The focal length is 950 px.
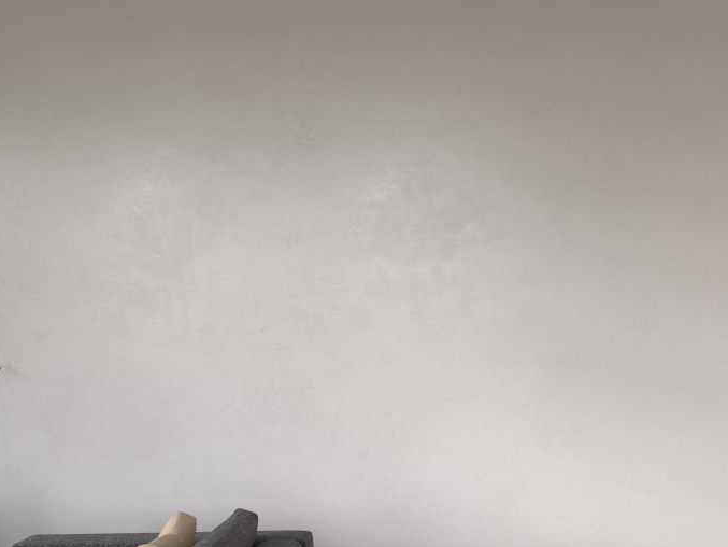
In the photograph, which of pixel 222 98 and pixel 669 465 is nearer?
pixel 669 465

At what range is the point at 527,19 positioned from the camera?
16.1 ft

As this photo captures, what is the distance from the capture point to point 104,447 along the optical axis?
16.3 ft

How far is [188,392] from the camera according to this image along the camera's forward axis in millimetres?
4956

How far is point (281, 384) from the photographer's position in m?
4.91

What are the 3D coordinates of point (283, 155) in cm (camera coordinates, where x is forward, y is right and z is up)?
(498, -42, 61)

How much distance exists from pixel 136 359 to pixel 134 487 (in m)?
0.67

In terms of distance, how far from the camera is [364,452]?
4.85m

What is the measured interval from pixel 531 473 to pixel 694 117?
6.37 ft

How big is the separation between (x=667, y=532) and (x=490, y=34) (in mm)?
2646

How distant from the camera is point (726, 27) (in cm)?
480

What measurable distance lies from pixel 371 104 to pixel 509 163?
2.51ft

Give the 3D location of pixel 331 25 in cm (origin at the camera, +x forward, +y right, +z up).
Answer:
(499, -17, 127)

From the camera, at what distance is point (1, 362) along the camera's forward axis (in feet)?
16.6

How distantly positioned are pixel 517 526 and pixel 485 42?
8.04ft

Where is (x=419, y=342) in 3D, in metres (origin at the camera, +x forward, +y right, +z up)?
(4.86, 0.29, -0.35)

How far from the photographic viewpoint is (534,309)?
15.8 feet

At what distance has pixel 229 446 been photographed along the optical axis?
492 cm

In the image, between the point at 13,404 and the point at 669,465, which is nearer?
the point at 669,465

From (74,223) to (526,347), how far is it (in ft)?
8.04
